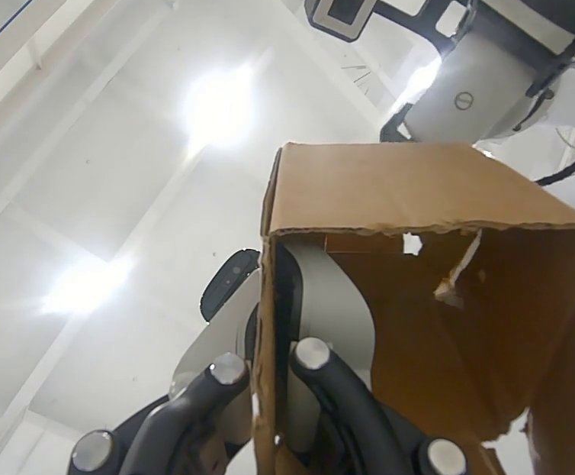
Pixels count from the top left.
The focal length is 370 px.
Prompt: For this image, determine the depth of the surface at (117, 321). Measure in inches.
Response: Estimated at 143.4 inches.

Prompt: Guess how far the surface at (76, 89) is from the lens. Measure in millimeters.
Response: The camera is 3271 millimeters from the surface at (76, 89).

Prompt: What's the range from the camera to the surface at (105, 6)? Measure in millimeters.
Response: It's about 3224 millimeters away.

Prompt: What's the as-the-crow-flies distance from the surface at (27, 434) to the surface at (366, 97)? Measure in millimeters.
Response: Close to 5408 millimeters.

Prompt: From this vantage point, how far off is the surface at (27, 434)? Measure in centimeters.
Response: Approximately 373.8 centimeters.

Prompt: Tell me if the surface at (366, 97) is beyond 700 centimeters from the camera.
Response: No.

